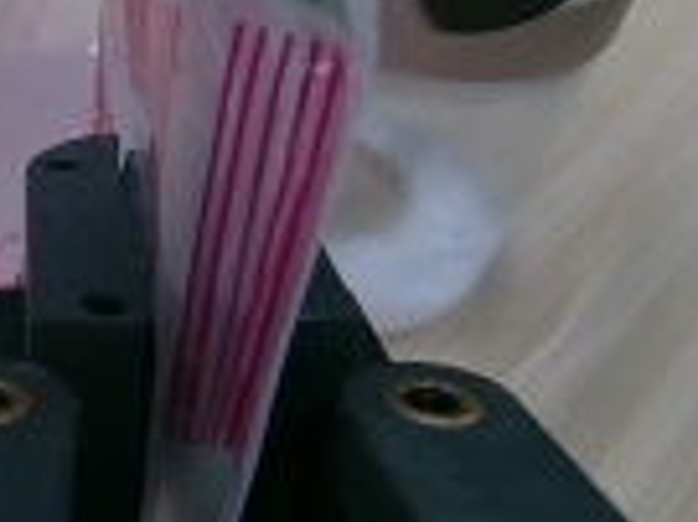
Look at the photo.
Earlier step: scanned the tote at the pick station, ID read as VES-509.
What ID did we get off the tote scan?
The tote ID was VES-509.
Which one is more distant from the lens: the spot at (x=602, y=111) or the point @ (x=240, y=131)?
The spot at (x=602, y=111)
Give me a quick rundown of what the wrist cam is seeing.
Dark gripper parts fill the lower part of the view, with a clear plastic-looking item with pink stripes standing between them. Behind it there's a round white object on a light wood-grain surface, and something dark and brownish is cut off at the top edge. The image is fairly blurry.
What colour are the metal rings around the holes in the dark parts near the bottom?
Brass or gold
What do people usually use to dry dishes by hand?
A tea towel
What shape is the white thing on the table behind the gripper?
It looks round, like a disc or ring.
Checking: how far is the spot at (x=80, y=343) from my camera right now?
0.079 meters
